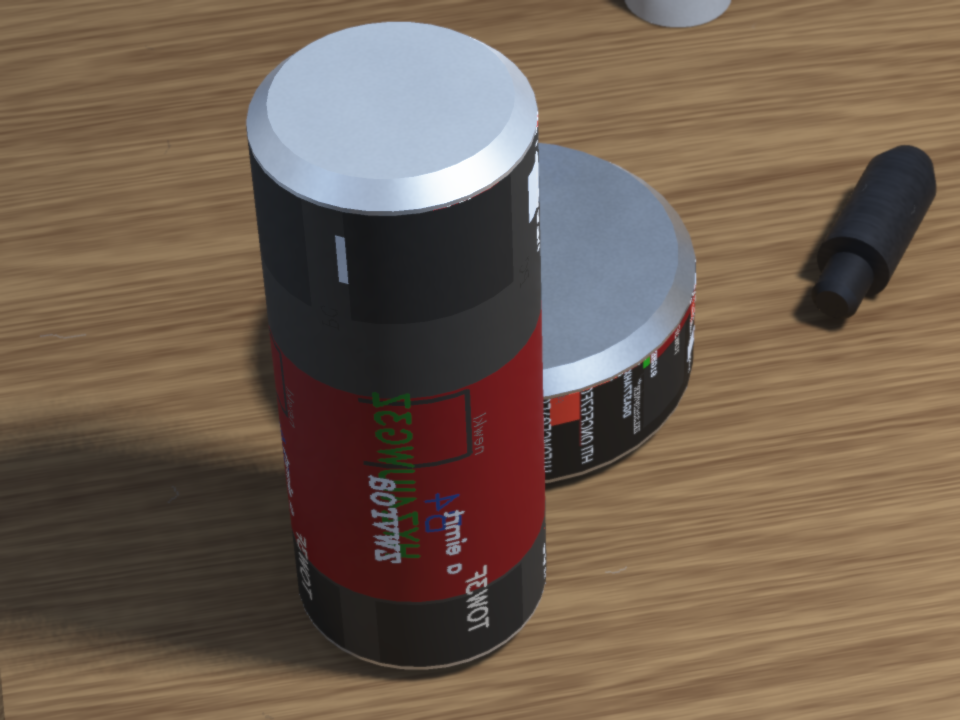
How much distance separates the camera from the spot at <654, 282>?
approximately 0.612 meters

does the spot at <890, 231> sit further than 0.37 meters away from the lens
yes

What depth does the camera see the plug @ <873, 229> at?
approximately 0.648 meters

